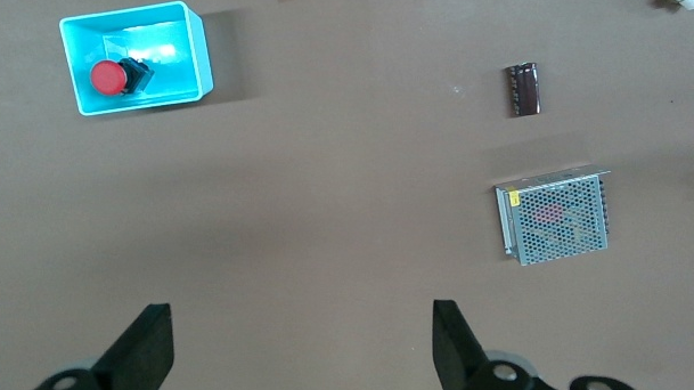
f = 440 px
Which vertical rule-of-thirds line is the red button @ (107,78) farther from: left or right? Answer: Right.
To come at the red button @ (107,78) from its side facing the gripper, should you approach it from its right or left, in the camera's view? Answer: Right.
